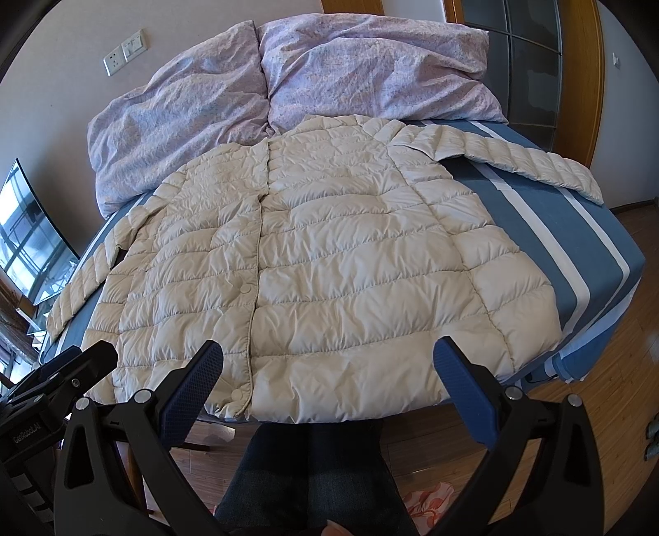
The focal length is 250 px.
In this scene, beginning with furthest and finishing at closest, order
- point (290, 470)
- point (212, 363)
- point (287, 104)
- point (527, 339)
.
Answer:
point (287, 104)
point (290, 470)
point (527, 339)
point (212, 363)

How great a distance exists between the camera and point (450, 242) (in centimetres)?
21.6

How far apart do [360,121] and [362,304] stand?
1.443ft

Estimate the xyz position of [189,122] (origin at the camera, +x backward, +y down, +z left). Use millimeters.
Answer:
(-489, -362, 349)

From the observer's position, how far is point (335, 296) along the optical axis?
0.687ft

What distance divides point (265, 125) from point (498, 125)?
1.936 feet

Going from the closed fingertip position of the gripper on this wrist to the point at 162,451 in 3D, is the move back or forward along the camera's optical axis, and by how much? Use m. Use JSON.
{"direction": "back", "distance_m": 0.087}

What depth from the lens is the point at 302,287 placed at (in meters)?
0.221

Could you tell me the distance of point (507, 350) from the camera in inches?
5.64

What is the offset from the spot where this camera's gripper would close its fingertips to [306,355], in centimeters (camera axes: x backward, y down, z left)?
(-5.3, 2.9, 1.8)

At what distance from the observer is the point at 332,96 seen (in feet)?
1.546

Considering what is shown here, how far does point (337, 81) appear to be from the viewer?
1.458 feet

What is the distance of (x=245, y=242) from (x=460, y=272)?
21.7 centimetres

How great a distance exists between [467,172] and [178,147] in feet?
2.174

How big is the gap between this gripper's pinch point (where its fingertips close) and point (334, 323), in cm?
6.3

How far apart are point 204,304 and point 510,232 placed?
0.340 meters

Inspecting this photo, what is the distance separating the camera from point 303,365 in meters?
0.176

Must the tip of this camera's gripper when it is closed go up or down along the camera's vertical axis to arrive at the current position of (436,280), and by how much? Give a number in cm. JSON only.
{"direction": "up", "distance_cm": 2.6}

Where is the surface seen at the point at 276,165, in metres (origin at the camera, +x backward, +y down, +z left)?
(-0.404, -0.175, 0.090)

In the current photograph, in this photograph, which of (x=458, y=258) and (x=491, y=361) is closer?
(x=491, y=361)

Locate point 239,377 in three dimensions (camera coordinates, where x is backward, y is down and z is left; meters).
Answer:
(-0.174, 0.084, 0.069)

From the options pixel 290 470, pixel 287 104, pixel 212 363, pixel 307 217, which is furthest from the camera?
pixel 287 104

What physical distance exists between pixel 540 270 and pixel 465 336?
0.323 ft

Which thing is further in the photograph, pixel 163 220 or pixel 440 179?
pixel 163 220

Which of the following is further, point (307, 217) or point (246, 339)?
point (307, 217)

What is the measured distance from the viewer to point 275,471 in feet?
1.027

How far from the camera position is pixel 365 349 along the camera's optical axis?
17.4 cm
